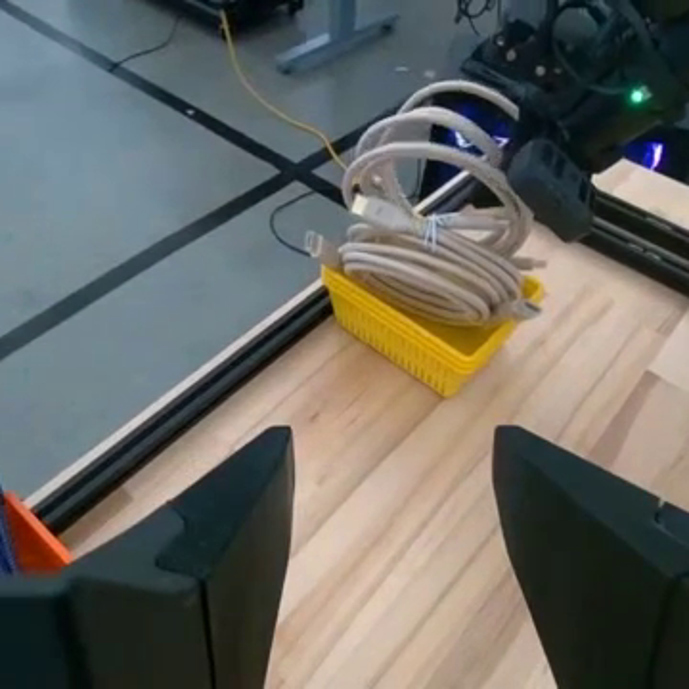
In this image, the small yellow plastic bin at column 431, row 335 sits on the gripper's right.
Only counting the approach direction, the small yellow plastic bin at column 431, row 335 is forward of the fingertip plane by 13.9 in.
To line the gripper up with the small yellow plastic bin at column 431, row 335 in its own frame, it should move 2.2 in to the right and 3.8 in down.
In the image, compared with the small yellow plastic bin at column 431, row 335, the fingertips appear lower.
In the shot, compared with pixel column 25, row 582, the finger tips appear higher.
